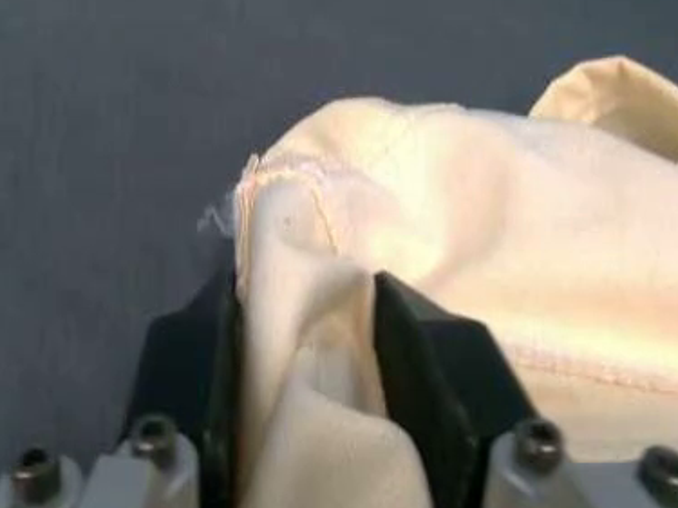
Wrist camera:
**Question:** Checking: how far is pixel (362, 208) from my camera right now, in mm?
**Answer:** 169mm

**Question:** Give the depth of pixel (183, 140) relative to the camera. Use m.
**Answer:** 0.193m

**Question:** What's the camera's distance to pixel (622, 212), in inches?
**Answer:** 7.5in

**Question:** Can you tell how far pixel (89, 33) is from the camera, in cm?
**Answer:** 20.2cm

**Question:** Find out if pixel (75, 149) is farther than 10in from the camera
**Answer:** No

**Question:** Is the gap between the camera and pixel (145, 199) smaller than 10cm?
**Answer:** No

